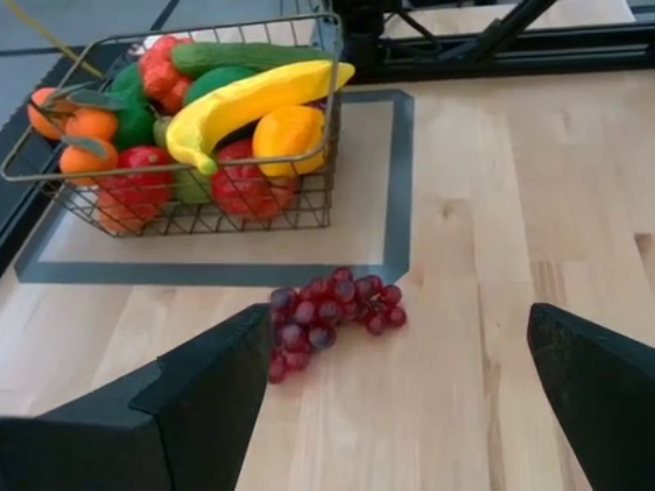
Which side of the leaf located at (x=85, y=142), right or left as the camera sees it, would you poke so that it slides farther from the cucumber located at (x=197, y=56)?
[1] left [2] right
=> 2
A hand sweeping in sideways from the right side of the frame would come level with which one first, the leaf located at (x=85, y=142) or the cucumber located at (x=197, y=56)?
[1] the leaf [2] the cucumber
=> 2
